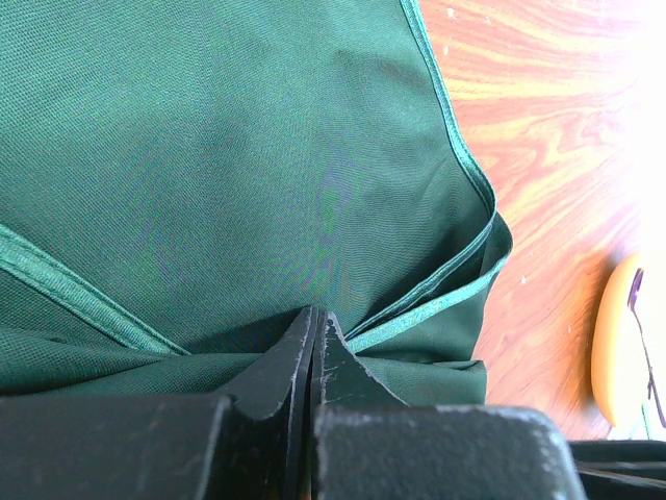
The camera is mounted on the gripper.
The spot at [201, 185] sits 0.12 meters from the camera.
The image puts the spot at [54, 435] at a depth of 0.03 meters.
The distance from the camera to the spot at [22, 357] is 0.09 meters.
The estimated depth of the spot at [459, 113] from the camera is 0.21 meters.
Of the pair the spot at [215, 322] and the spot at [302, 375], the one farther out is the spot at [215, 322].
Measured from the camera, the spot at [376, 39] is 0.16 meters away.
The real-world distance between the spot at [201, 185] and the spot at [215, 322] is approximately 0.04 meters.
